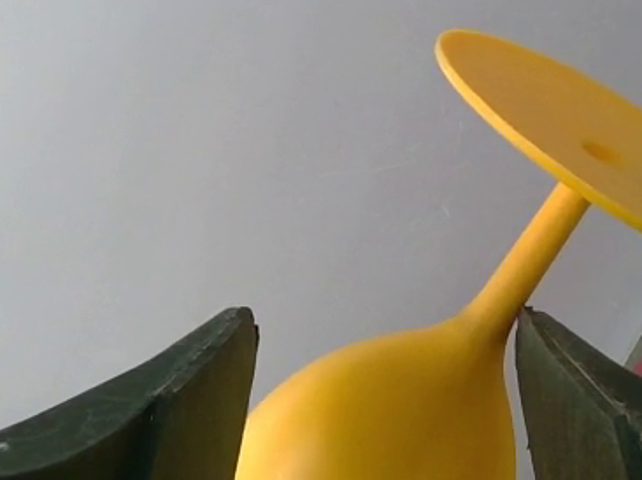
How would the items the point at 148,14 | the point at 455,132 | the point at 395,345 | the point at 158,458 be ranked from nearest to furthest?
1. the point at 158,458
2. the point at 395,345
3. the point at 148,14
4. the point at 455,132

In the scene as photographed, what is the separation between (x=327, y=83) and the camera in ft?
2.32

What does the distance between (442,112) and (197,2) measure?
10.59 inches

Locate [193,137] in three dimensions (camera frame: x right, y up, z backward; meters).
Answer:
(-0.126, 0.103, -0.710)

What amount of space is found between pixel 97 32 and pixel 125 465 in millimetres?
663

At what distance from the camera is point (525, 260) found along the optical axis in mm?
146

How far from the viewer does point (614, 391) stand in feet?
0.30

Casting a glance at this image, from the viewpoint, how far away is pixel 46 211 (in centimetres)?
71.9

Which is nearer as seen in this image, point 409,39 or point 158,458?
point 158,458

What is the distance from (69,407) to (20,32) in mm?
663

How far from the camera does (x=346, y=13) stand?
690 millimetres

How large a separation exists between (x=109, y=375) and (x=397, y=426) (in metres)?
0.68

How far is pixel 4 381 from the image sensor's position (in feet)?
2.50

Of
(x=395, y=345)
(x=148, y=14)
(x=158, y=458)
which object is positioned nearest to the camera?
(x=158, y=458)

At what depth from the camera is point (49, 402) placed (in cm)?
77.4

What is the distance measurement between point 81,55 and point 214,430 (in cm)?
63.6

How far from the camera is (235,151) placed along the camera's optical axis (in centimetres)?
71.8

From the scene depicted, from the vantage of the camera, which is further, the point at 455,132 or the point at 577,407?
the point at 455,132

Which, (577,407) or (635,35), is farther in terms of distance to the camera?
(635,35)

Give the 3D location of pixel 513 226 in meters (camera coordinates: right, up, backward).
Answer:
(0.218, 0.015, -0.765)

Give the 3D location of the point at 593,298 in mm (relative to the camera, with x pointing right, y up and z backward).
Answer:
(328, -71, -799)

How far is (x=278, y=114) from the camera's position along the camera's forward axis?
0.71 meters
